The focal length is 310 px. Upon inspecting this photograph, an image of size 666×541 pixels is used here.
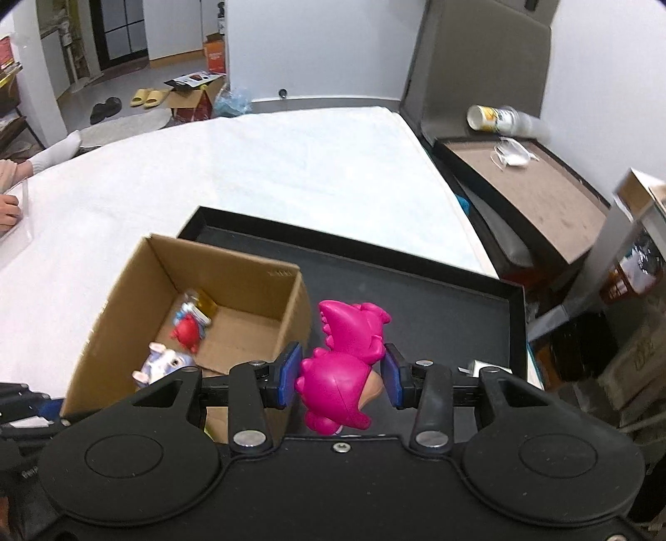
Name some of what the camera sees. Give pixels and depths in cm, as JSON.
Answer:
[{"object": "tray", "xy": [416, 300], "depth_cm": 34.1}, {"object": "pink dinosaur", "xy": [345, 357], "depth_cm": 12.2}]

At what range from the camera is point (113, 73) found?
179.1 cm

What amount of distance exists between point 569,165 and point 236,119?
2.776ft

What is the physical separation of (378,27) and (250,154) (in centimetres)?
121.2

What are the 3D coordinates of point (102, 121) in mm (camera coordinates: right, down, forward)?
(-1467, -942, 1300)

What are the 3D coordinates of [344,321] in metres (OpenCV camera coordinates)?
(0.001, 0.019, 0.126)

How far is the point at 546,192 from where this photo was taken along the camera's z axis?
0.559m

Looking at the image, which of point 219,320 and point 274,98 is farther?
point 274,98

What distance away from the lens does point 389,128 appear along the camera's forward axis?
54.8cm

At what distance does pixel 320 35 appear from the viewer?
3.645 ft

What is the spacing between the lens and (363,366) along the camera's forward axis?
0.392 feet

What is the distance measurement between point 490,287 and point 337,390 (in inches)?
11.51

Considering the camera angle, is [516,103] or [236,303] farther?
[516,103]

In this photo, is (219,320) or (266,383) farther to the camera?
(219,320)

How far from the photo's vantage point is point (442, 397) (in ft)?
0.242

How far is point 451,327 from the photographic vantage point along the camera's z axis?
327mm

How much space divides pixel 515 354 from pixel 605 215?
57.8 centimetres

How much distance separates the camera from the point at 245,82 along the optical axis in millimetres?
1230
